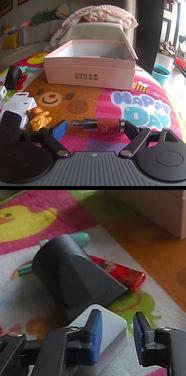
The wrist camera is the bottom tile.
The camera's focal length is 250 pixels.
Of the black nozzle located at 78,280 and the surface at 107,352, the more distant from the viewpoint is the black nozzle located at 78,280.
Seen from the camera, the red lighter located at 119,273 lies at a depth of 22 cm.
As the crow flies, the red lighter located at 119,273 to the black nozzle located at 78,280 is 4 cm.
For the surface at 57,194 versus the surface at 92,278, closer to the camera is the surface at 92,278.
